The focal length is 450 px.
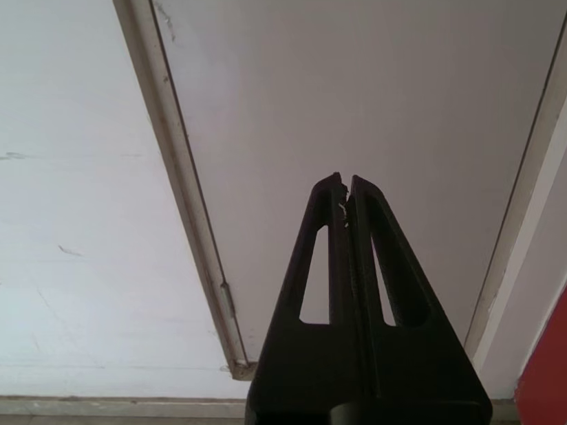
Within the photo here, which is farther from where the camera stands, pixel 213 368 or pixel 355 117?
pixel 213 368

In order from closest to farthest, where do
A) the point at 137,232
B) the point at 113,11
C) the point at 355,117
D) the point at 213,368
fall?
the point at 113,11 < the point at 355,117 < the point at 137,232 < the point at 213,368

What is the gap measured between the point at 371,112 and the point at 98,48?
1.183ft

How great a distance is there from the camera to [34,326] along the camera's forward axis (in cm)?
96.6

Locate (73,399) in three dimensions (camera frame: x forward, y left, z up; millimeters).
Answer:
(1166, 537, -480)

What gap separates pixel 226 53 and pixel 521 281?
0.624m

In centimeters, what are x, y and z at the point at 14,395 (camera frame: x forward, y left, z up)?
(118.2, 69.3, -47.4)

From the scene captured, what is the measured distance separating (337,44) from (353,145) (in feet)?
0.499

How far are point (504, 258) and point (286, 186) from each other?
0.414 m

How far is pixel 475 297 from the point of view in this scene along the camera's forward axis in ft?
2.808

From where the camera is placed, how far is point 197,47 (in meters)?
0.579

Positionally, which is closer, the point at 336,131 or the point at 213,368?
the point at 336,131

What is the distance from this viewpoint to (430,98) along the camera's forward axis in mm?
597

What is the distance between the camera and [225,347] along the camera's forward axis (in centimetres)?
99.0

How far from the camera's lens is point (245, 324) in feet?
3.170

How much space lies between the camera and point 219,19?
553 millimetres

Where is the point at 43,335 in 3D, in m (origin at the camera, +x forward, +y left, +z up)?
(0.984, 0.517, -0.264)

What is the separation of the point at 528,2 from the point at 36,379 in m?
1.268

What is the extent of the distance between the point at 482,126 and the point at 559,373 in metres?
0.498

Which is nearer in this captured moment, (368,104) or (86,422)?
(368,104)

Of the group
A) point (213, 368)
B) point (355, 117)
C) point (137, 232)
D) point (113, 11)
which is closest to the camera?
point (113, 11)

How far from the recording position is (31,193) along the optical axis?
719mm

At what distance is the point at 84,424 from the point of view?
1.182 meters
